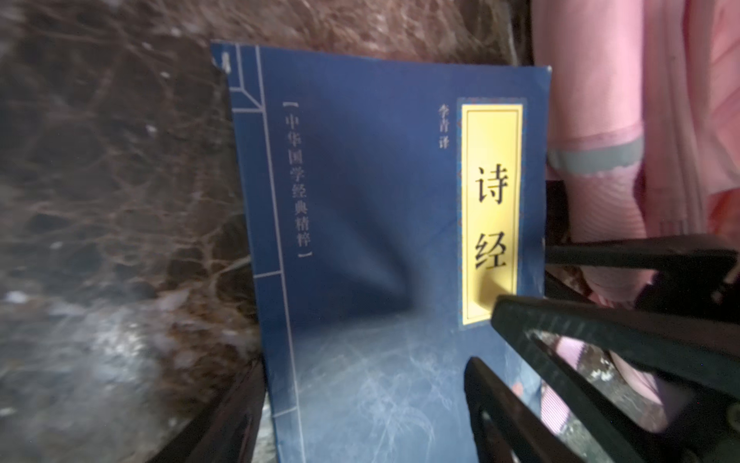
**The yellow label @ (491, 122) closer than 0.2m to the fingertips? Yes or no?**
Yes.

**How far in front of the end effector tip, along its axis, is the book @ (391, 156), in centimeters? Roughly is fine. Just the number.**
4

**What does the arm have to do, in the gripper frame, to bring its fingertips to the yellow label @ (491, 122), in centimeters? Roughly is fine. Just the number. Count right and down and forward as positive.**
(6, -7, 5)

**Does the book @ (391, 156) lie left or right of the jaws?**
right

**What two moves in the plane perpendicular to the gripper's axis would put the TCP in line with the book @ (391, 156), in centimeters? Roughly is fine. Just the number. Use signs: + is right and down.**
(1, -6)

